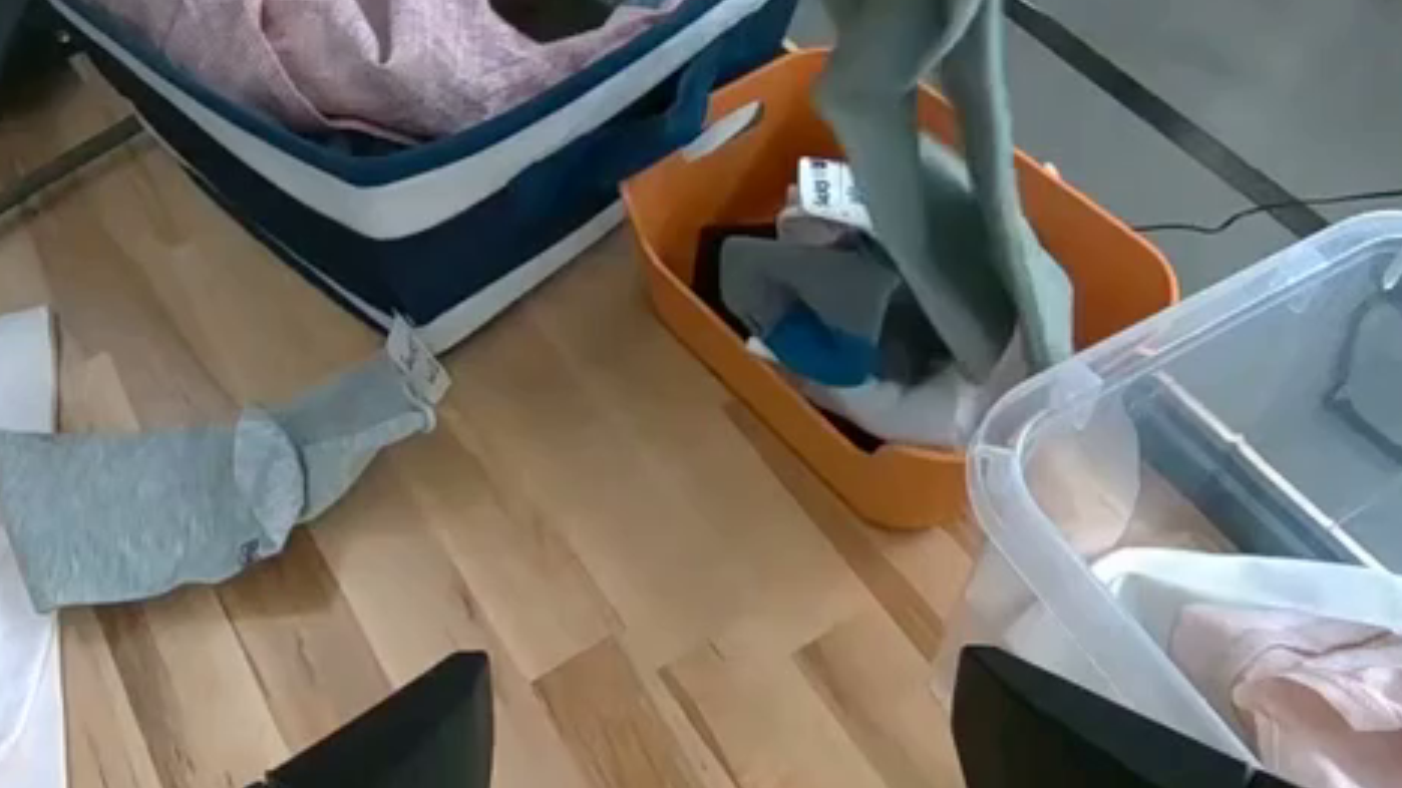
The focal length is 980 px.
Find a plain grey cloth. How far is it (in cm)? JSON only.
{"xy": [151, 512], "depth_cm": 39.6}
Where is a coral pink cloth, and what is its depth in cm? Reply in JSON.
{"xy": [383, 55], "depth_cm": 36.9}
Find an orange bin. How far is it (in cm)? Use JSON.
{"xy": [705, 187], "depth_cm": 44.4}
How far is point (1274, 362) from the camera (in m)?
0.309
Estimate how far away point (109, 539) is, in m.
0.389
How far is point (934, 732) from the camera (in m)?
0.363
